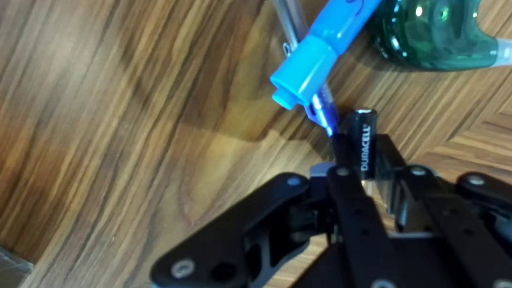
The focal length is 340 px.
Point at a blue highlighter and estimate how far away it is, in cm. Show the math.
Position in the image: (341, 24)
Opposite edges: (323, 8), (357, 33)
Span in the image = √((357 - 323)² + (33 - 8)²) = 42 px
Physical span ≈ 1.7 cm
Depth = focal length × physical span / span in the image = 340 × 1.7 / 42 = 13.8 cm
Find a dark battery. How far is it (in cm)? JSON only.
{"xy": [362, 140], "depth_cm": 15.9}
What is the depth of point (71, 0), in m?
0.138
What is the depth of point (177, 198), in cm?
17.0
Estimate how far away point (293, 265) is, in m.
0.195
